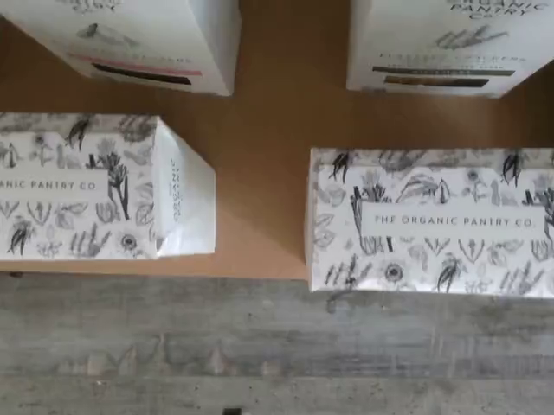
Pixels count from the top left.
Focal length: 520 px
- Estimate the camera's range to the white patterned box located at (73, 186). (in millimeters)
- 229mm
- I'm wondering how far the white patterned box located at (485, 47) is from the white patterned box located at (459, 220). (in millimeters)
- 146mm
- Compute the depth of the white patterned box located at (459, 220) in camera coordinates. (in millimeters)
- 225mm
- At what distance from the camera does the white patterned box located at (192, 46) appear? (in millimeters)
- 313mm
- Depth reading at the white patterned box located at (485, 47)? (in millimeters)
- 318mm
